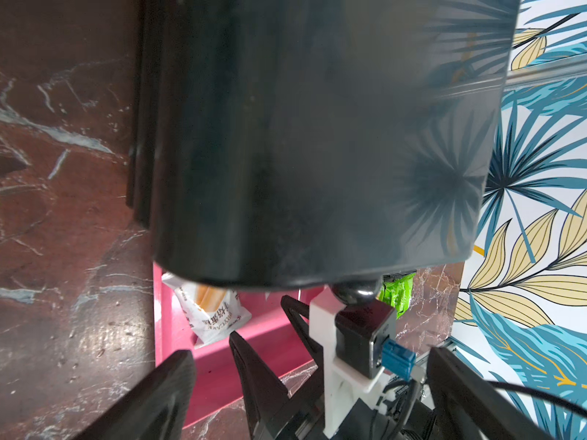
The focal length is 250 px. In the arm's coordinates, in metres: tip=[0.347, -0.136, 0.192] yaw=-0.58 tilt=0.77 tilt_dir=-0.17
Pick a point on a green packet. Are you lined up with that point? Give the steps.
Green packet: pixel (395, 294)
Spot straight below the gripper: (182, 250)
Gap right in the picture ≈ 0.316 m
Gap up in the picture ≈ -0.131 m
Picture right, in the arm's axes = (cos(yaw), sin(yaw)) = (cos(-0.58), sin(-0.58)) = (0.836, -0.548)
Picture up, in the arm's axes = (-sin(yaw), cos(yaw)) = (0.548, 0.836)
Move = gap right × picture right + gap up × picture up = 0.316 × (0.836, -0.548) + (-0.131) × (0.548, 0.836) = (0.192, -0.283) m
Goal = tip + move = (0.347, -0.136) + (0.192, -0.283) = (0.539, -0.419) m
Length of the move = √(0.192² + (-0.283)²) = 0.342 m
Lined up (within 0.02 m)? 0.342 ≥ 0.02, so no
